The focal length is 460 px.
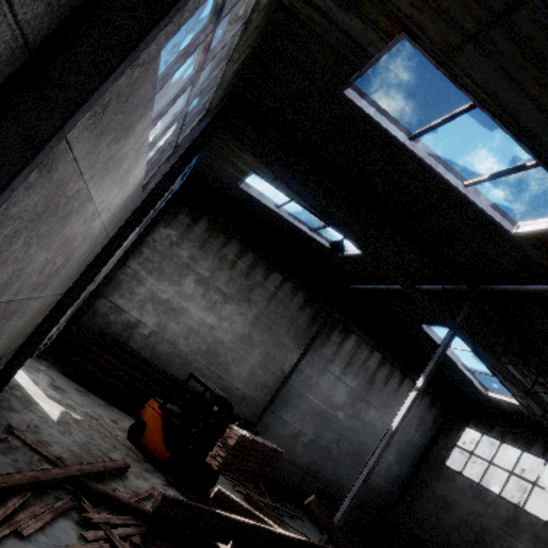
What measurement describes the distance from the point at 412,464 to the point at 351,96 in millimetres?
18218

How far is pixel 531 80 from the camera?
5672 millimetres

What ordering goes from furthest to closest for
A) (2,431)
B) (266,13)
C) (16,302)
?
1. (2,431)
2. (266,13)
3. (16,302)

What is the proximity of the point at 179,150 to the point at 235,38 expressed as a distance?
303 centimetres

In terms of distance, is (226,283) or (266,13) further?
(226,283)

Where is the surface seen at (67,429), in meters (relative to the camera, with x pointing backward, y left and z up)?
(-10.55, 4.53, -3.49)

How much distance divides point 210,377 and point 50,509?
1138 centimetres

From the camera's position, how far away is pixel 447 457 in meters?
19.9

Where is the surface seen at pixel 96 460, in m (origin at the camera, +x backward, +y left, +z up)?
(-9.94, 3.69, -3.95)

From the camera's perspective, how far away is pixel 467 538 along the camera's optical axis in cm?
1653

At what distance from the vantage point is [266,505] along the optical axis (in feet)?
50.6

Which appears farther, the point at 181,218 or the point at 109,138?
the point at 181,218

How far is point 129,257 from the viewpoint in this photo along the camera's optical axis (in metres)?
17.4

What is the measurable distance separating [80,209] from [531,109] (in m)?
5.75

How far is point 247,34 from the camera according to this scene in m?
6.38

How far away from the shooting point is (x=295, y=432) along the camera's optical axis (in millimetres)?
19183

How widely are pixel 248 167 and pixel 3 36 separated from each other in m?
12.3

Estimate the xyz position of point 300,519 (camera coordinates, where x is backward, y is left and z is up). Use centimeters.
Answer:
(-1664, -104, -906)

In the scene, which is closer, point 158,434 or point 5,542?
point 5,542

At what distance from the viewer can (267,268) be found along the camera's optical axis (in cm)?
1902

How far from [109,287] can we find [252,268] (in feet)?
17.6

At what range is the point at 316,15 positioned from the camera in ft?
22.3

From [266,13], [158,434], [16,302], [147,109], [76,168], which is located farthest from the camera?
[158,434]
